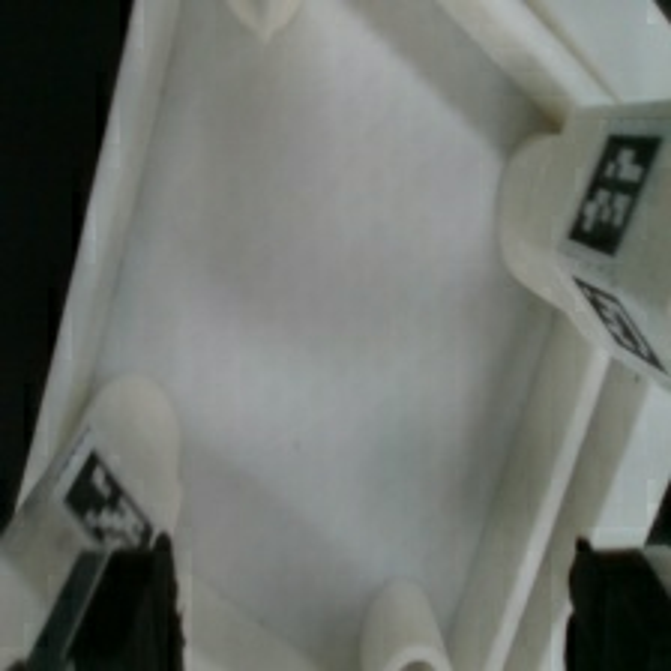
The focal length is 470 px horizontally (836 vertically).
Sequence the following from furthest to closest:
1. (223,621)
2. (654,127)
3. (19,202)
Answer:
(223,621) > (19,202) > (654,127)

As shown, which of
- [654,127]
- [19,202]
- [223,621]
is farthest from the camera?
[223,621]

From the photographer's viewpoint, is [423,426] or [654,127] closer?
[654,127]

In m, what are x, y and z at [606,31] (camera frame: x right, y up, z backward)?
(0.087, 0.055, -0.155)

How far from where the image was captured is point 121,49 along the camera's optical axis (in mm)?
160

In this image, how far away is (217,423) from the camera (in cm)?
18.0

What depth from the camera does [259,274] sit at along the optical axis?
6.91 inches

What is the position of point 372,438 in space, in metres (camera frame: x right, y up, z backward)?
(0.013, -0.024, -0.189)

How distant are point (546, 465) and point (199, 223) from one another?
0.459ft

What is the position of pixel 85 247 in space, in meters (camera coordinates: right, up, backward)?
(-0.077, 0.014, -0.144)

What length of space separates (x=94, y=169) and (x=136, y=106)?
0.108ft

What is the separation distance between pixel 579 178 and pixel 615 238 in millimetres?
23

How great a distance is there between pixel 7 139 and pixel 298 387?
0.361ft

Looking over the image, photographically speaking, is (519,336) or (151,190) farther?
(519,336)

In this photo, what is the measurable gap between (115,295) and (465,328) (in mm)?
132

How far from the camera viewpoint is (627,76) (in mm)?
158

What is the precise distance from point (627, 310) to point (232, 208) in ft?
0.410

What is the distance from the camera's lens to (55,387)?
148 mm

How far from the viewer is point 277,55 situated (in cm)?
16.7

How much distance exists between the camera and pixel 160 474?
149 mm

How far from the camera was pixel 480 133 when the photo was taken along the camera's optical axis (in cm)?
17.9

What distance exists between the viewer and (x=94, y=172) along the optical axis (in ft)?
0.537
